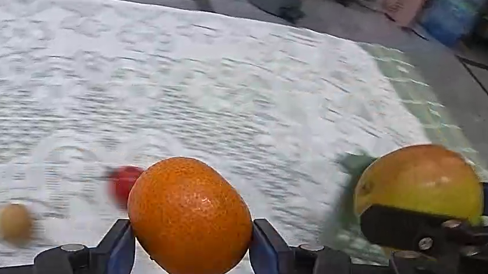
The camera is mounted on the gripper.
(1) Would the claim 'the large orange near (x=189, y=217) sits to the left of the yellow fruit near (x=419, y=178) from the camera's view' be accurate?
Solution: Yes.
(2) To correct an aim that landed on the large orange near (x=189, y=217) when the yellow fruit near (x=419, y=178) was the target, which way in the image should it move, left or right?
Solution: Right.
